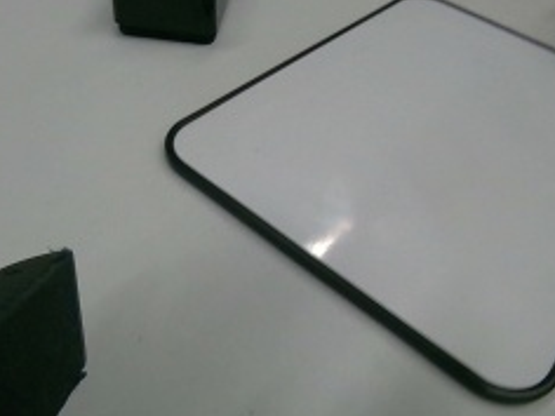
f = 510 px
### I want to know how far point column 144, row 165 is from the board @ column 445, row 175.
12.0 cm

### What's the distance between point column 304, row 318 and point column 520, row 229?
9.2 cm

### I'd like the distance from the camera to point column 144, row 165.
20.0 cm

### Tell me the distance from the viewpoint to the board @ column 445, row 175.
20.7 cm

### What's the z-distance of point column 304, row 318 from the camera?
16.0 cm

